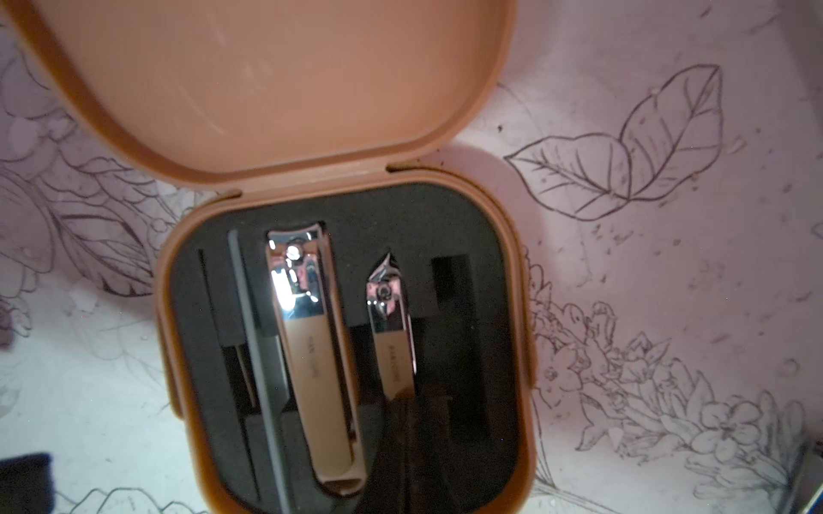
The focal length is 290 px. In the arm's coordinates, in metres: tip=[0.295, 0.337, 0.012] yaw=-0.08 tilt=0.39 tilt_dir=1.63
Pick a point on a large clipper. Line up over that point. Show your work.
Large clipper: pixel (311, 356)
Going straight down, the gripper lands at: (408, 399)
Error right in the picture: about -0.028 m
Error up in the picture: about 0.022 m
Picture right, in the arm's axes = (cos(yaw), sin(yaw)) = (cos(-0.08), sin(-0.08)) = (0.997, -0.080)
Picture up, in the arm's axes = (-sin(yaw), cos(yaw)) = (0.080, 0.997)
Move = error right * picture right + error up * picture up = -0.028 * (0.997, -0.080) + 0.022 * (0.080, 0.997) = (-0.026, 0.024) m
Goal = tip + move = (0.295, 0.337) + (-0.026, 0.024) = (0.269, 0.361) m
Distance to move = sqrt((-0.026)^2 + 0.024^2) = 0.035 m
Already lined up (within 0.02 m)? 0.035 >= 0.02, so no
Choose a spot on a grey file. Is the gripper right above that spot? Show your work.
Grey file: pixel (258, 356)
Going straight down, the gripper lands at: (408, 399)
Error right in the picture: about -0.045 m
Error up in the picture: about 0.021 m
Picture right, in the arm's axes = (cos(yaw), sin(yaw)) = (cos(-0.08), sin(-0.08)) = (0.997, -0.080)
Picture up, in the arm's axes = (-sin(yaw), cos(yaw)) = (0.080, 0.997)
Move = error right * picture right + error up * picture up = -0.045 * (0.997, -0.080) + 0.021 * (0.080, 0.997) = (-0.043, 0.025) m
Goal = tip + move = (0.295, 0.337) + (-0.043, 0.025) = (0.252, 0.362) m
Distance to move = sqrt((-0.043)^2 + 0.025^2) = 0.050 m
Lined up (within 0.02 m)? 0.050 >= 0.02, so no
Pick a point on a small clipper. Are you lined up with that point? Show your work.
Small clipper: pixel (389, 338)
Going straight down, the gripper lands at: (408, 399)
Error right in the picture: about -0.005 m
Error up in the picture: about 0.027 m
Picture right, in the arm's axes = (cos(yaw), sin(yaw)) = (cos(-0.08), sin(-0.08)) = (0.997, -0.080)
Picture up, in the arm's axes = (-sin(yaw), cos(yaw)) = (0.080, 0.997)
Move = error right * picture right + error up * picture up = -0.005 * (0.997, -0.080) + 0.027 * (0.080, 0.997) = (-0.003, 0.027) m
Goal = tip + move = (0.295, 0.337) + (-0.003, 0.027) = (0.292, 0.364) m
Distance to move = sqrt((-0.003)^2 + 0.027^2) = 0.027 m
Lined up (within 0.02 m)? 0.027 >= 0.02, so no
